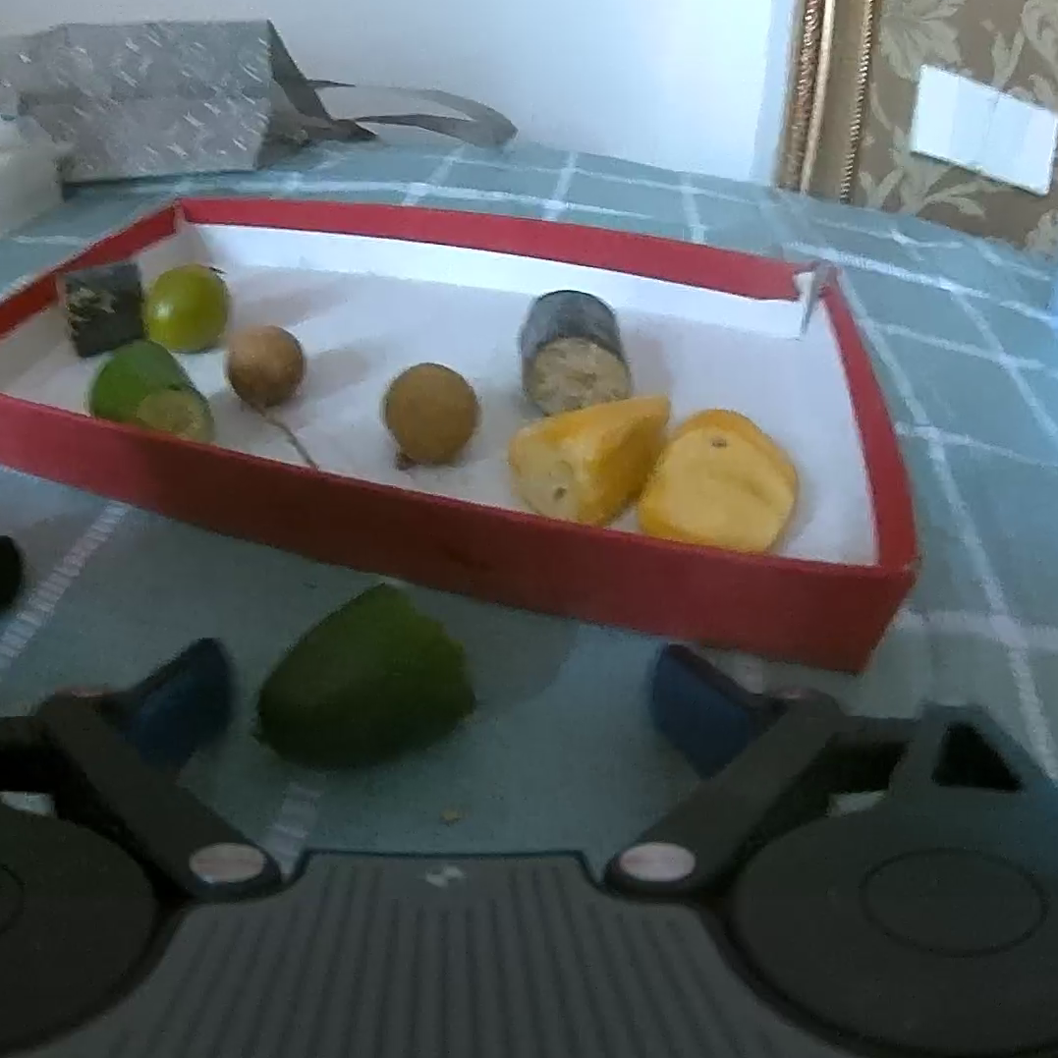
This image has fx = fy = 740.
From the camera, how far is the round brown fruit at (x=427, y=408) (cm)? Round it. Just the number.
21
Please work out how wide the round brown fruit at (x=427, y=408) is. I need it in cm. Round it. Just the number.
3
What is the distance between the camera and the red box at (x=783, y=607) (cm)? Round it. Just the number.
15
